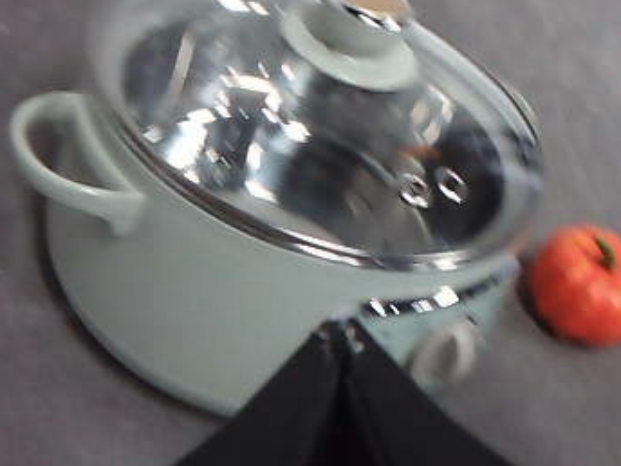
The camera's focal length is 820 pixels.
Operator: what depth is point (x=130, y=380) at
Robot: About 424 millimeters.
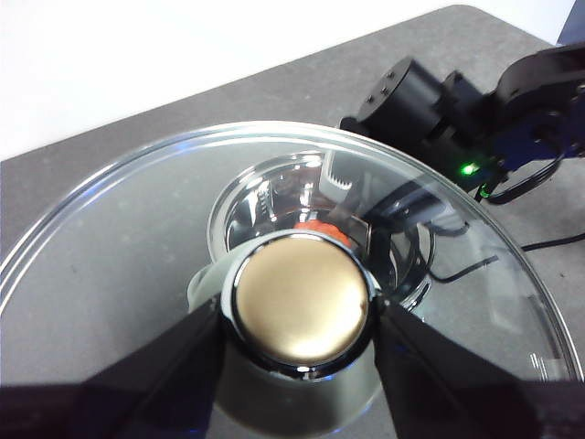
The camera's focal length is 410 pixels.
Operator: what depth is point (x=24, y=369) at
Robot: About 485 millimeters.
